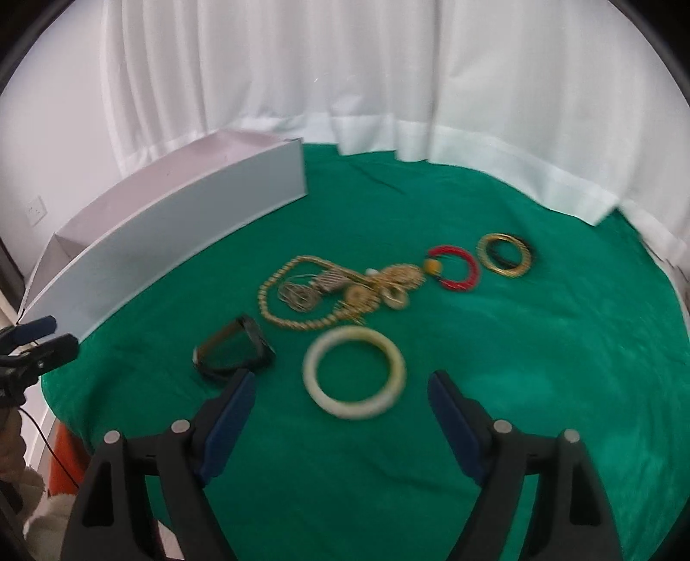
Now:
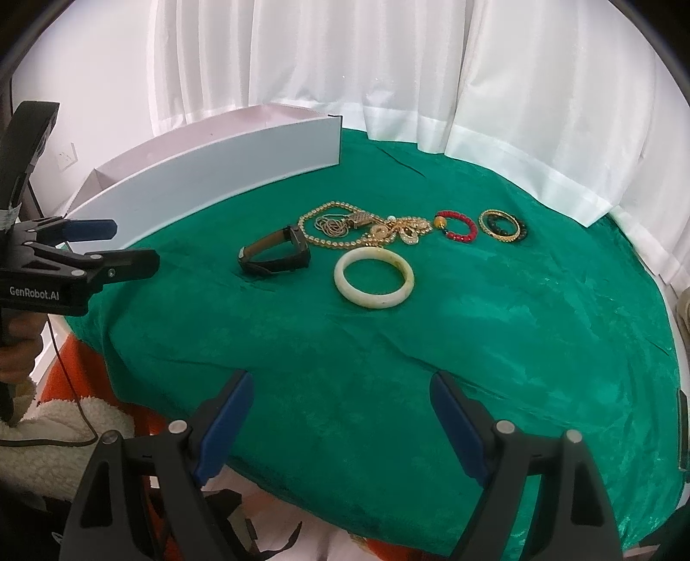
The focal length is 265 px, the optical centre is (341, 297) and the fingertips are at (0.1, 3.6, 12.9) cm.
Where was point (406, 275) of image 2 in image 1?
[394, 365]
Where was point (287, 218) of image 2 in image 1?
[246, 289]
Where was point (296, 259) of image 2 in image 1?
[254, 363]
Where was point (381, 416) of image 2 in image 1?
[370, 546]
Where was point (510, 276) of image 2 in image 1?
[521, 332]
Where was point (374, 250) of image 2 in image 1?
[351, 332]
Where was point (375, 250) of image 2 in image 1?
[352, 330]
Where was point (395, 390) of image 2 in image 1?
[382, 519]
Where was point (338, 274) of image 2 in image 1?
[309, 377]
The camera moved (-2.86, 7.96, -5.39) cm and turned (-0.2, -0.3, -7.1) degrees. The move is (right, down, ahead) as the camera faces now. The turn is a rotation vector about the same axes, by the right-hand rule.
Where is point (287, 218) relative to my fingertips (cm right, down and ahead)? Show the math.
Same point in image 1: (246, 289)
Lens distortion: small
With the camera's turn undone = (246, 289) rotated by (0.2, 0.3, 7.1) degrees = (249, 277)
Parallax in y = 277 − 218 = 59 px
Pixels from centre = 277 − 297 = -20 px
Depth = (focal length × move down − pixels from centre × move ahead) / parallax = (265 × 7.96 − (-20) × (-5.39)) / 59 = (2109.4 − 107.8) / 59 = 2001.6 / 59 = 33.9 cm
Right of the camera ≈ -7.3 cm
Down from the camera ≈ -10.6 cm
Offset = (right, down, depth) − fingertips = (-7.3, -10.6, 33.9) − (0.1, 3.6, 12.9) = (-7.4, -14.2, 21.0) cm
Between the fingers? no
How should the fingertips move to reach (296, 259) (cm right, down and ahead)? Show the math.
Same point in image 1: (254, 363)
Lens distortion: small
With the camera's turn undone = (254, 363) rotated by (0.2, 0.3, 7.1) degrees = (248, 351)
Parallax in y = 351 − 259 = 92 px
Pixels from centre = 351 − 297 = 54 px
Depth = (focal length × move down − pixels from centre × move ahead) / parallax = (265 × 7.96 − 54 × (-5.39)) / 92 = (2109.4 − (-291.06)) / 92 = 2400.46 / 92 = 26.1 cm
Right of the camera = (x − centre x) × depth / focal length = (296 − 341) × 26.1 / 265 = -4.4 cm
Down from the camera = (y − centre y) × depth / focal length = (259 − 297) × 26.1 / 265 = -3.7 cm
Offset = (right, down, depth) − fingertips = (-4.4, -3.7, 26.1) − (0.1, 3.6, 12.9) = (-4.5, -7.3, 13.2) cm
Between the fingers? no
